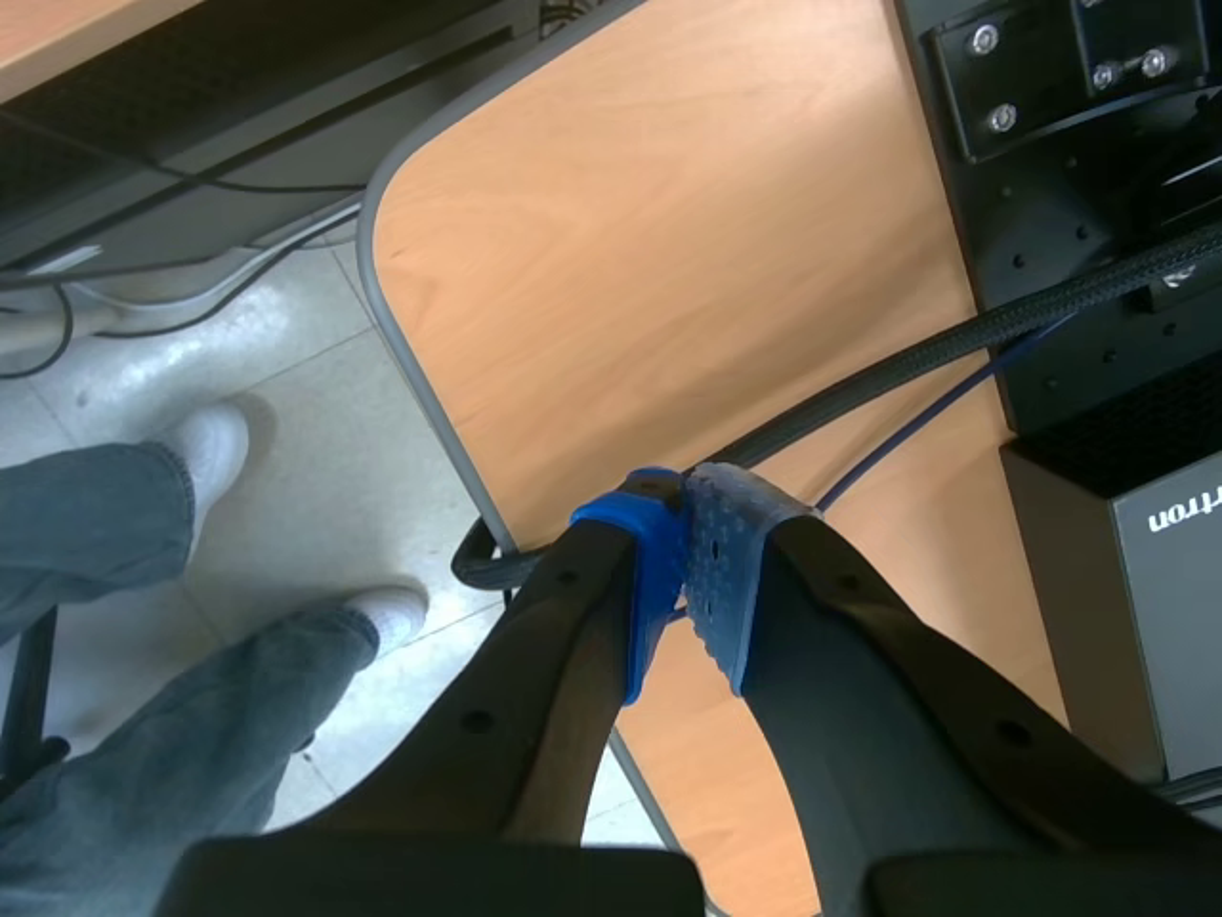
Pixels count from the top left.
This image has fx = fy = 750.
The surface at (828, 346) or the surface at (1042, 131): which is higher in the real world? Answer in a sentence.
The one that's higher is the surface at (1042, 131).
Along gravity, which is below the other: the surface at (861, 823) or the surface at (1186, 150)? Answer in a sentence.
The one that's lower is the surface at (1186, 150).
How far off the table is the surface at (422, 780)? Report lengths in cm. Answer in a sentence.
Relative to the table, the height of the surface at (422, 780) is 27.4 cm.
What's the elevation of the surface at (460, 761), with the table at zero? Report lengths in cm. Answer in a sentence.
Measured up from the table, the surface at (460, 761) is at 27.3 cm.
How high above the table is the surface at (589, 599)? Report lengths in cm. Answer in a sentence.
The surface at (589, 599) is 24.7 cm above the table.
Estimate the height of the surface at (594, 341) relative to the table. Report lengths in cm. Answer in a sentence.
The surface at (594, 341) is 0.0 cm above the table.
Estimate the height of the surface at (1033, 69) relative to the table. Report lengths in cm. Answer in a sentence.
The surface at (1033, 69) is 1.6 cm above the table.
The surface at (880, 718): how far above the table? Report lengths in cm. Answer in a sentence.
The surface at (880, 718) is 26.4 cm above the table.
